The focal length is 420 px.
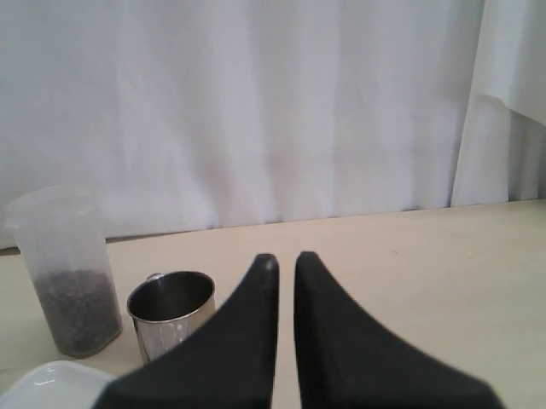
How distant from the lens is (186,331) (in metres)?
0.381

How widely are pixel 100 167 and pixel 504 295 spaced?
1.993ft

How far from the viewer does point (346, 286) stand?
0.540 meters

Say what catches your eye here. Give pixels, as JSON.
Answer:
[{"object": "empty mug", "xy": [171, 314]}]

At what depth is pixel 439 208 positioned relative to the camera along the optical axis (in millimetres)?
751

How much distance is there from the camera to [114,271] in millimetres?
620

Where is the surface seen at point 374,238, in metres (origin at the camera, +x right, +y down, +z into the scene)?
(0.159, 0.078, 0.661)

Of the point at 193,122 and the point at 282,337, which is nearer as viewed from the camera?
the point at 282,337

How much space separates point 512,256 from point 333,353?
24.15 inches

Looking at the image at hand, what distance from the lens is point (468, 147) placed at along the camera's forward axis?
2.329 feet

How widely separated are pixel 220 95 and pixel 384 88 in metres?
0.257

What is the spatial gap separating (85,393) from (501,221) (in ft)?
2.070

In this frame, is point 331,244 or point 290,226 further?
point 290,226

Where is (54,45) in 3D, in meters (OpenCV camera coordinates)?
(-0.315, -0.207, 0.614)

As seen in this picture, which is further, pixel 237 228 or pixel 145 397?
pixel 237 228

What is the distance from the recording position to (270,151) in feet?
2.267

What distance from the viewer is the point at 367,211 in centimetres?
74.5

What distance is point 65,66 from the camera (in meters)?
0.627
